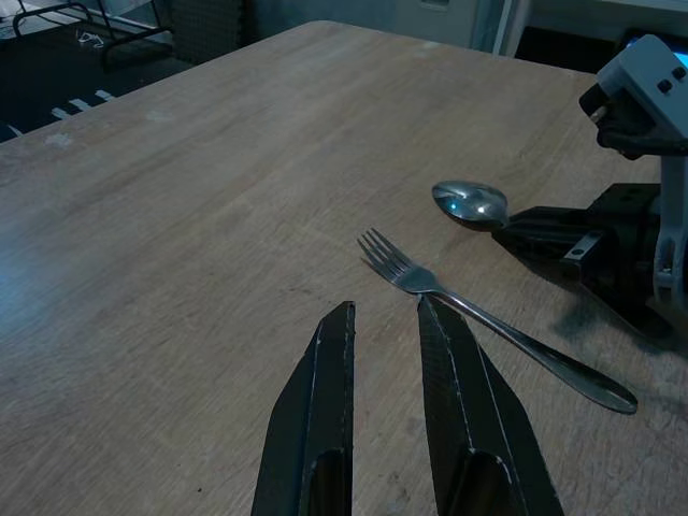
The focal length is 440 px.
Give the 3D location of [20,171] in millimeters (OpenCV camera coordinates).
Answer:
(-282, -73, 379)

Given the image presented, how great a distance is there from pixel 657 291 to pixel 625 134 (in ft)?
0.272

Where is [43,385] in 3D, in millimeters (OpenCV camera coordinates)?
(-159, 68, 229)

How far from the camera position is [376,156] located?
39.1cm

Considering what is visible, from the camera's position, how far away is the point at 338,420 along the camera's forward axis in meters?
0.069

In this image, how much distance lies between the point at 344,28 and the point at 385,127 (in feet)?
1.056

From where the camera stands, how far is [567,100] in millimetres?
473

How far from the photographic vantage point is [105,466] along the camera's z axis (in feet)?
0.653

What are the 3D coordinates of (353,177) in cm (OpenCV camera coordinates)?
(0.5, -6.4, 36.5)

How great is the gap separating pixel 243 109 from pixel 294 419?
44.3cm

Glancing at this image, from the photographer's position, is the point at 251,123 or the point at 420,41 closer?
the point at 251,123

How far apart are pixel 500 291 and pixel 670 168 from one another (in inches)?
4.33

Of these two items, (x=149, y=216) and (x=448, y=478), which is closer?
(x=448, y=478)

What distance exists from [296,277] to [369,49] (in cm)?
42.8

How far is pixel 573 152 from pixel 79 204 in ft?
1.382

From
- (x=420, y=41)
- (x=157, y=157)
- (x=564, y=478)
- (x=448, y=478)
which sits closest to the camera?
(x=448, y=478)

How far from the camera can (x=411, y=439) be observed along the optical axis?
20.5 centimetres

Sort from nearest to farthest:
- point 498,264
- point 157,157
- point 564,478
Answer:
point 564,478, point 498,264, point 157,157

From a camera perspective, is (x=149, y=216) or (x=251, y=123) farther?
(x=251, y=123)

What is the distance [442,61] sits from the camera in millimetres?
559

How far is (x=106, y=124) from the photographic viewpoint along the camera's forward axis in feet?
1.446

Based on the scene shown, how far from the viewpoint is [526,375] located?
23.0cm

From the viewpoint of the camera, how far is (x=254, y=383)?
22.8cm
